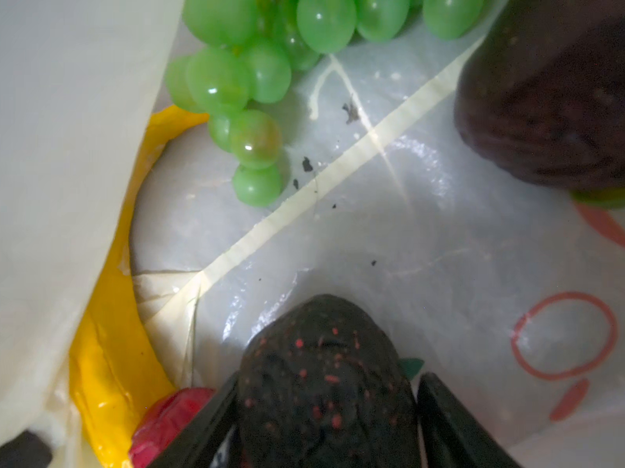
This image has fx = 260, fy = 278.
The banana near 109,324, when compared with the grapes near 236,77 in the photo, sits on the left.
The vertical direction in the image that takes the gripper away from the grapes near 236,77 is down.
If the strawberry near 166,413 were picked up and set down at the dark avocado near 324,348, it would have traveled across the image to the right.
Along the camera's depth axis, the dark avocado near 324,348 relative to the banana near 109,324 is closer.
Sliding the banana near 109,324 over to the strawberry near 166,413 would move it in the image in this vertical direction: down.
Gripper direction (vertical, image) to get closer to the dark avocado near 324,348: up.
